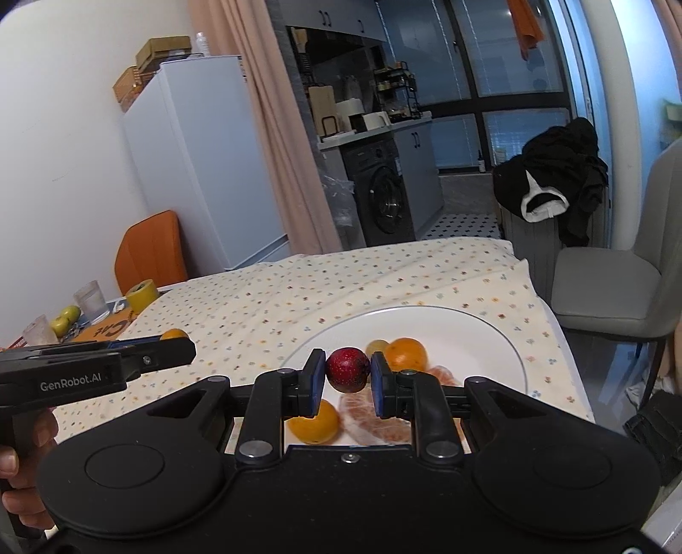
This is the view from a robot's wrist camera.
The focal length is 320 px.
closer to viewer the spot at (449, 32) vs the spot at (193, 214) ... The spot at (193, 214).
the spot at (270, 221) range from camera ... 1.30 m.
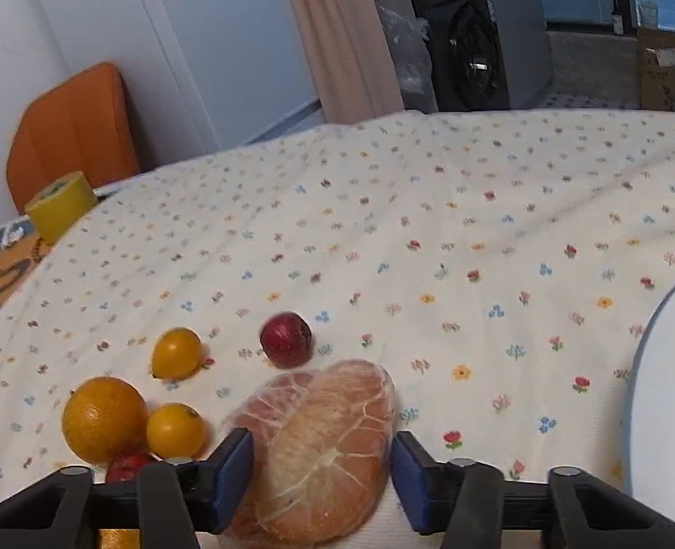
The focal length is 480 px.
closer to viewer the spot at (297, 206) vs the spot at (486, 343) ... The spot at (486, 343).
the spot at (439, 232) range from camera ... 0.27 m.
